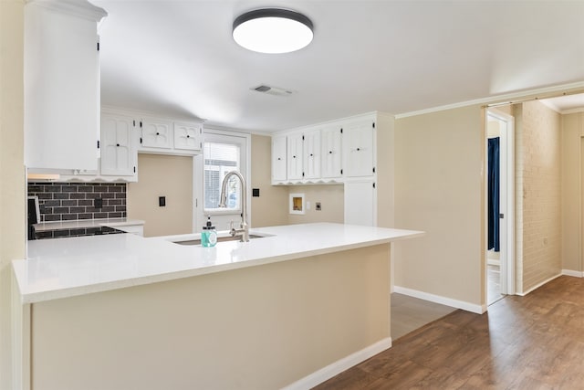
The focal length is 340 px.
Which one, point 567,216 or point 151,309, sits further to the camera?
point 567,216

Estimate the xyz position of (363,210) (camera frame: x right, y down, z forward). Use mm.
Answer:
(870, 188, 4152)

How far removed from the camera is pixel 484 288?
141 inches

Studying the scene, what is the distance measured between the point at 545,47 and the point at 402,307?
2690 mm

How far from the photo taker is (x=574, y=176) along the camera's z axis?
495cm

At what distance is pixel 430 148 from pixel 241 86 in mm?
2247

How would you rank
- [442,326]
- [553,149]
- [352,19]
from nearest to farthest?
[352,19] < [442,326] < [553,149]

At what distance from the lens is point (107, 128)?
3.75 meters

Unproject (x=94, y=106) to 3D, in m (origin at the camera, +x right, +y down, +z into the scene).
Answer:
(-1.04, -0.46, 1.79)

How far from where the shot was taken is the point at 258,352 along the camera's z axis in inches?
77.2

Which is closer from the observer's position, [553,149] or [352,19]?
[352,19]

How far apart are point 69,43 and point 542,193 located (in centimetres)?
530

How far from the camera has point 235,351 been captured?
1.86 m

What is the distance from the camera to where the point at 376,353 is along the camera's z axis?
263 centimetres

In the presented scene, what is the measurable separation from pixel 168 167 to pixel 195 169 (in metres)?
0.35

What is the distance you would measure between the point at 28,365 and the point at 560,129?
20.9 feet

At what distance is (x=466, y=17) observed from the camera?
1834mm

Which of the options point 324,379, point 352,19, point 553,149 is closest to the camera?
point 352,19

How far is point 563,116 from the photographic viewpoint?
5004 millimetres

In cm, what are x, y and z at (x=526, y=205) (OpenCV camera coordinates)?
(287, 12, 417)

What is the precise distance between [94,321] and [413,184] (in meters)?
3.54

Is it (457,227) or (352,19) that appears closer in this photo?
(352,19)

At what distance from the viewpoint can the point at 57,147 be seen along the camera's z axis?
1684 millimetres
